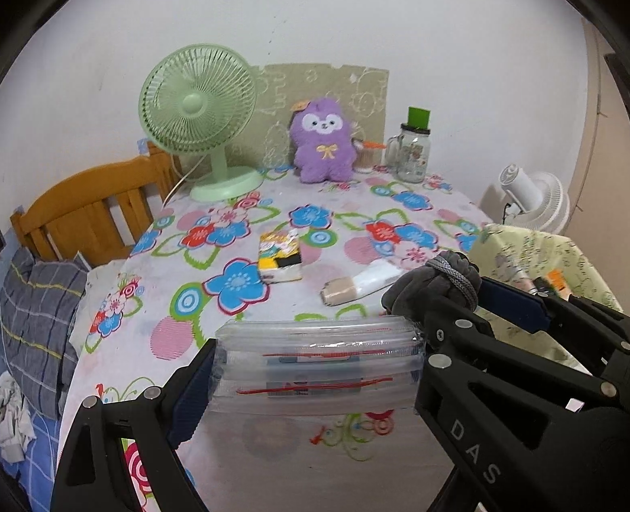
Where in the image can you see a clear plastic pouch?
[319, 355]

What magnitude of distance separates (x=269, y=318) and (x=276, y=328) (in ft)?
0.477

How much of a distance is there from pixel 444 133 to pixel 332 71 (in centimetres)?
37.2

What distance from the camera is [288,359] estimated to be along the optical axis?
0.315 feet

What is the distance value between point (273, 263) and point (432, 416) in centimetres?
24.5

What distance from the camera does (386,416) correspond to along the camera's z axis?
16.5cm

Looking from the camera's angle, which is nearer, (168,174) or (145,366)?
(145,366)

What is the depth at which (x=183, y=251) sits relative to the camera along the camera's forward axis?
342 millimetres

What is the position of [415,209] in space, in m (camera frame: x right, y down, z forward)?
(0.191, -0.090, 0.441)

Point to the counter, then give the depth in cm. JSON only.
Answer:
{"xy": [242, 217], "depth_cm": 41.7}

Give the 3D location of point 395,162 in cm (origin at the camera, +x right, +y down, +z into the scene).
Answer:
(19.4, -23.0, 55.1)

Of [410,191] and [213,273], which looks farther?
[410,191]

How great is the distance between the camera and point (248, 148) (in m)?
0.593

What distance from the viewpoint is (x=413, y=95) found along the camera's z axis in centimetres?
54.0

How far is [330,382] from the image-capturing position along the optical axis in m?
0.089

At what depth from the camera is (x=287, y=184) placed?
52.9 centimetres

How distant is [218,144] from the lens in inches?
15.84

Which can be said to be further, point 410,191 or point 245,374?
point 410,191

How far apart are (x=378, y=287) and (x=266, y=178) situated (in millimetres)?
415
